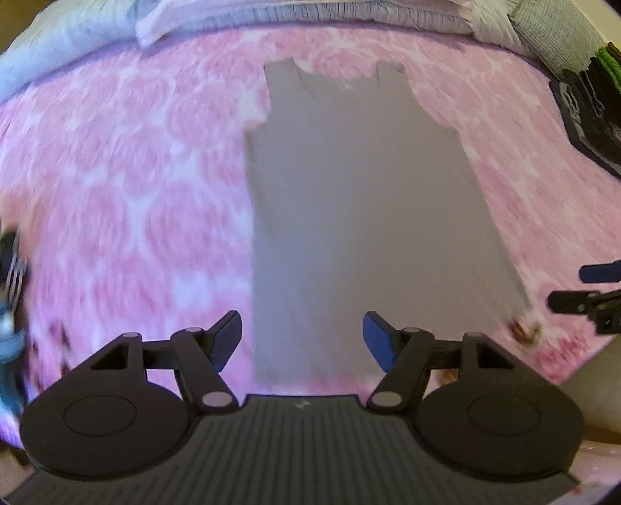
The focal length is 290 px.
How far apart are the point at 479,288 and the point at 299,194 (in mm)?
273

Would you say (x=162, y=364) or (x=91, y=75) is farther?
(x=91, y=75)

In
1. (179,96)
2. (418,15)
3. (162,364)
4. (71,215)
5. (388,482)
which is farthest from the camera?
(418,15)

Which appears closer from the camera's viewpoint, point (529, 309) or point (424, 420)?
point (424, 420)

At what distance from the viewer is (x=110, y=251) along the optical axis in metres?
0.31

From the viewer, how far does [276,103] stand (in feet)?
1.34

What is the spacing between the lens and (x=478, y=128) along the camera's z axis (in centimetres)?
43.4

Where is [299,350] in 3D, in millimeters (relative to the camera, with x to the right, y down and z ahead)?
(-7, 115, 295)

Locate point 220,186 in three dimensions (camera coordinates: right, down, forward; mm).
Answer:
(-112, -75, 355)

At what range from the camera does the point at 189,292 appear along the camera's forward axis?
0.31m

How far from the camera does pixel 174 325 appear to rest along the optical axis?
0.955ft

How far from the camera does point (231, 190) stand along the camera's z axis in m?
0.35

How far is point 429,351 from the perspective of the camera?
0.08 meters

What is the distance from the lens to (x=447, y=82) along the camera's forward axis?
0.47m

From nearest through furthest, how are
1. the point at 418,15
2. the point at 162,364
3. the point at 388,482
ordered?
1. the point at 388,482
2. the point at 162,364
3. the point at 418,15

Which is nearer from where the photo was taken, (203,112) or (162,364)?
(162,364)

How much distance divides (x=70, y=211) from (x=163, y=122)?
20.6 cm

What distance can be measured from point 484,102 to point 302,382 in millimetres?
610

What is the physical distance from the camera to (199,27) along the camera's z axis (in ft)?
1.46

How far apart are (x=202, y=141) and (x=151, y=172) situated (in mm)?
87

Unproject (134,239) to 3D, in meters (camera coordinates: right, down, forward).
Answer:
(-0.221, -0.006, 0.322)

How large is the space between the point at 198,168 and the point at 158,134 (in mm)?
108

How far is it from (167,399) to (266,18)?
655 mm
